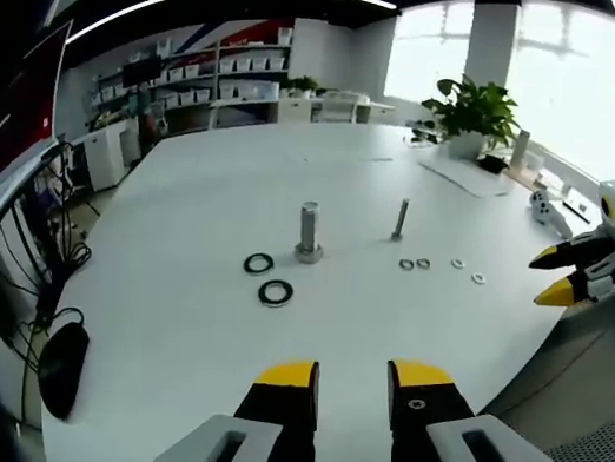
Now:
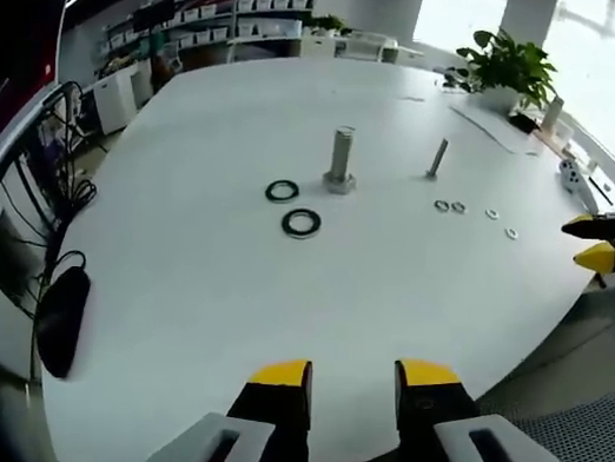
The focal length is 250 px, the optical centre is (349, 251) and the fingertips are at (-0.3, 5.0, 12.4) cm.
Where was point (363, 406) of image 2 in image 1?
[357, 436]
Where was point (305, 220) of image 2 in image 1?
[279, 290]
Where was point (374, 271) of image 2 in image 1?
[342, 332]
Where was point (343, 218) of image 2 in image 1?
[314, 286]
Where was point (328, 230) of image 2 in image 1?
[299, 298]
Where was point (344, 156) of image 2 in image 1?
[311, 229]
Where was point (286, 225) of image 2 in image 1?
[262, 295]
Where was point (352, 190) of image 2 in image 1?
[321, 259]
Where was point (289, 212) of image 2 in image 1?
[264, 283]
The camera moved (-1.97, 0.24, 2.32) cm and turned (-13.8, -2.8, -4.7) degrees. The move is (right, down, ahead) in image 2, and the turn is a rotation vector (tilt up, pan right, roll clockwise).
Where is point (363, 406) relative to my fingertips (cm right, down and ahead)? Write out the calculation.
Match in image 1: (357, 436)
Lens distortion: too large to triangulate
Depth ≈ 13.9 cm
Right of the camera ≈ 0.9 cm
Down from the camera ≈ 10.0 cm
From the fingertips = (right, down, depth) - fingertips = (0.9, 10.0, 13.9) - (-0.3, 5.0, 12.4) = (1.2, 5.0, 1.5) cm
Between the fingers? no
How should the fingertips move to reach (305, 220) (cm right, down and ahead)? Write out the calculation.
Match in image 1: (279, 290)
Lens distortion: too large to triangulate
Depth ≈ 22.7 cm
Right of the camera = (x - centre x) * depth / focal length = (305 - 349) * 22.7 / 250 = -4.0 cm
Down from the camera = (y - centre y) * depth / focal length = (220 - 251) * 22.7 / 250 = -2.8 cm
From the fingertips = (right, down, depth) - fingertips = (-4.0, -2.8, 22.7) - (-0.3, 5.0, 12.4) = (-3.7, -7.8, 10.3) cm
Between the fingers? no
